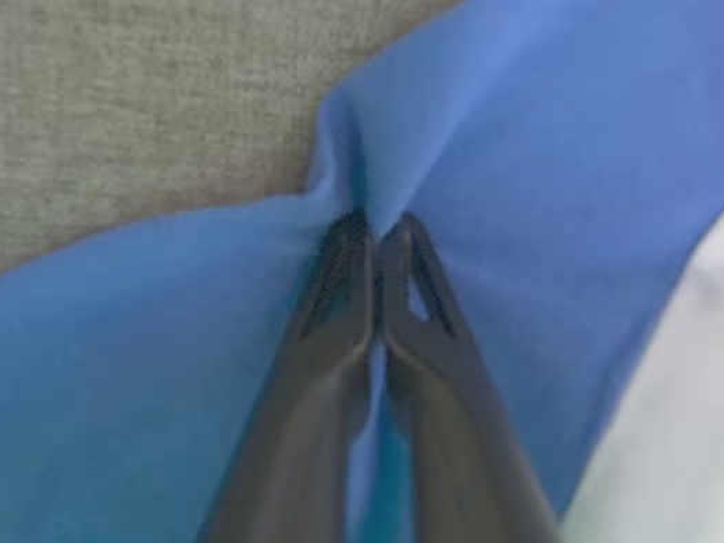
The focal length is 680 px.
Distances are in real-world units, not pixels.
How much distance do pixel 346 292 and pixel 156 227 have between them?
27mm

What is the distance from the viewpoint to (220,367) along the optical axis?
9.8 cm

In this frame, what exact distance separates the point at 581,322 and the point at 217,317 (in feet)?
0.18

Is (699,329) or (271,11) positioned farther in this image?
(699,329)

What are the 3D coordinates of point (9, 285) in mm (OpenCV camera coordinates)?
(-46, 2, 88)

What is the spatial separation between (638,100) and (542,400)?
4.7 centimetres

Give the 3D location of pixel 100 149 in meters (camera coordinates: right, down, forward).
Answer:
(-0.033, -0.016, 0.085)

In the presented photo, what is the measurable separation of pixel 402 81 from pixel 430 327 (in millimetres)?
33

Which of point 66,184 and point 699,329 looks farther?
point 699,329

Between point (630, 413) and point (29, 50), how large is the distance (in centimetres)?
9.8

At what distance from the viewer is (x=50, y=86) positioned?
0.270 ft

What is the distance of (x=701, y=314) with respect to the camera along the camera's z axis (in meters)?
0.11

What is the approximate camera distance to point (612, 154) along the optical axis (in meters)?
0.10

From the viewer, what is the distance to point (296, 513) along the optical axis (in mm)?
66

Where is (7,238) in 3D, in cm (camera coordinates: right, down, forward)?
(-4.5, -0.4, 8.6)

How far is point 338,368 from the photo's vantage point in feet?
0.26

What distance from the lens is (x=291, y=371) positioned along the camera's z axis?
0.253ft

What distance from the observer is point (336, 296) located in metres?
0.09

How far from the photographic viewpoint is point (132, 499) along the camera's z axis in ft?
0.33

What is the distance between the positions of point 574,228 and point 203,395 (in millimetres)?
59
